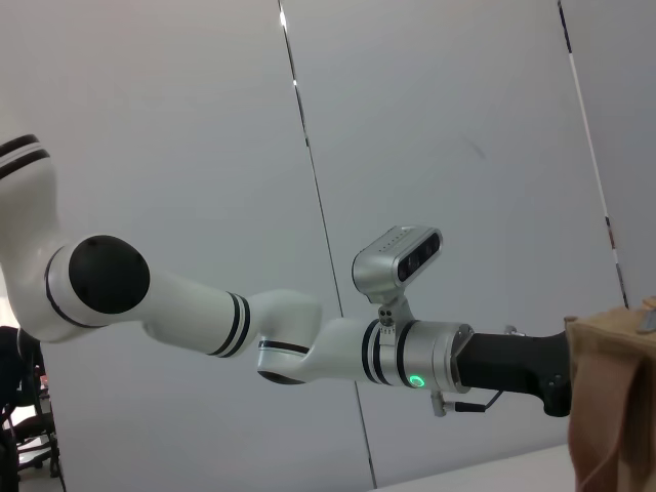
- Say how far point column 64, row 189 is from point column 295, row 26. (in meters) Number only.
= 0.382
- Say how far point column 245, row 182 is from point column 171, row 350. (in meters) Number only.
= 0.245
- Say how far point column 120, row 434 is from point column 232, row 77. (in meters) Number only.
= 0.498
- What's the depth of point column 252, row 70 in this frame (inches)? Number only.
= 33.7
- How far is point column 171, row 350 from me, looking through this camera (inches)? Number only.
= 32.6
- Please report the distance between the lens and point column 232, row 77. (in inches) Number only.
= 33.6
